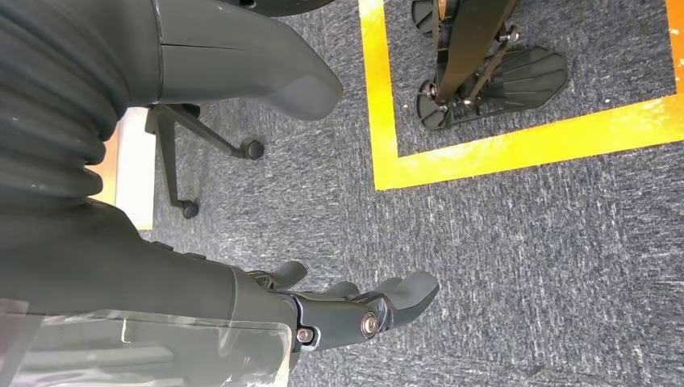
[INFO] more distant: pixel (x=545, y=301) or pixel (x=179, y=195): pixel (x=179, y=195)
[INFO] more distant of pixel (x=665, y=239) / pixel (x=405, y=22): pixel (x=405, y=22)
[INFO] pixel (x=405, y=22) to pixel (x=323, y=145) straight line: 33.9 cm
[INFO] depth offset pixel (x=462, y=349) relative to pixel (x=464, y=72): 16.4 cm
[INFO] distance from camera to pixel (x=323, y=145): 89.2 cm
